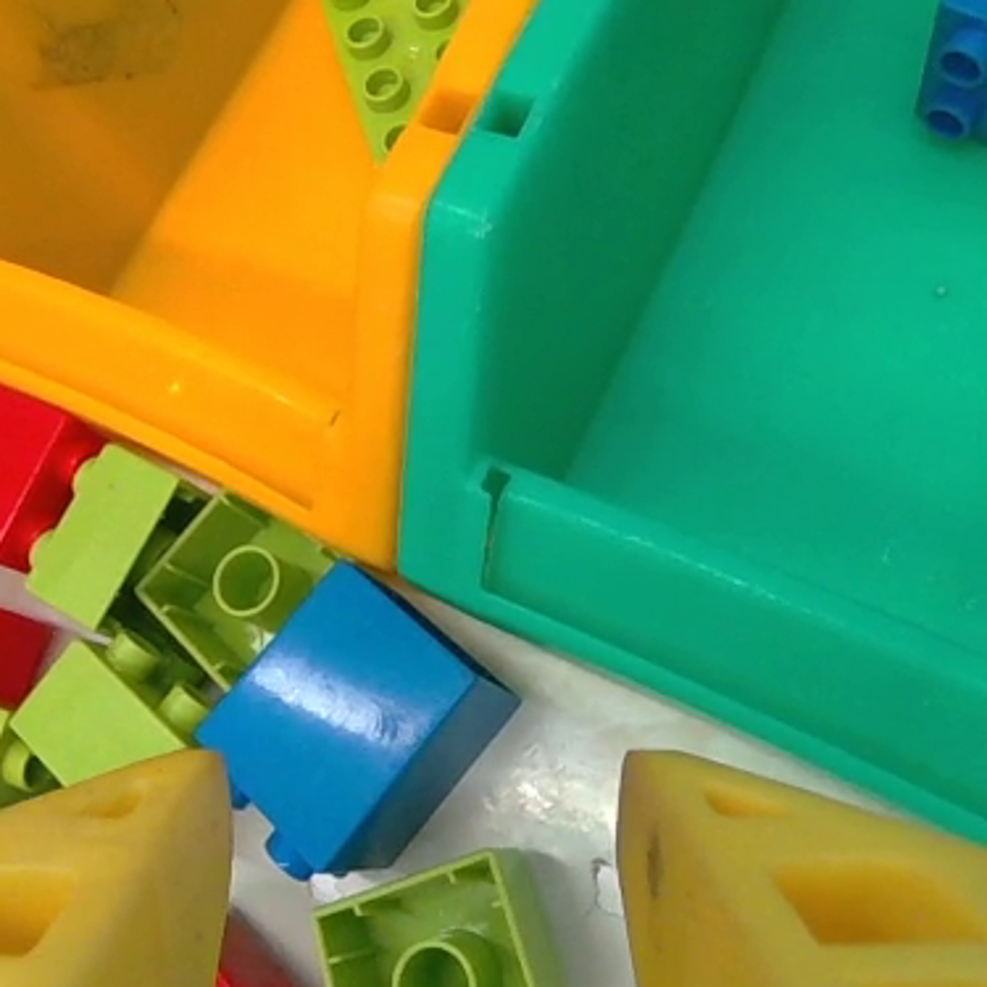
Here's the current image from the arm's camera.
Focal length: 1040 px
**Question:** If the orange-yellow bin located at (x=185, y=217) were pushed to the left in the image, would it end up nearer the photo's centre?
**Answer:** No

**Question:** If arms enter from the left and right edges of the photo and the nearer arm always does the grasp, should the left arm take the orange-yellow bin located at (x=185, y=217)?
**Answer:** Yes

**Question:** If each object's y is its pixel distance from the top edge of the image, which is nearer zero, the blue brick located at (x=354, y=719) or the lime brick located at (x=446, y=967)?
**Answer:** The blue brick

**Question:** Would tapping the green bin located at (x=735, y=375) from the left move it closer to the middle of the image?
**Answer:** No

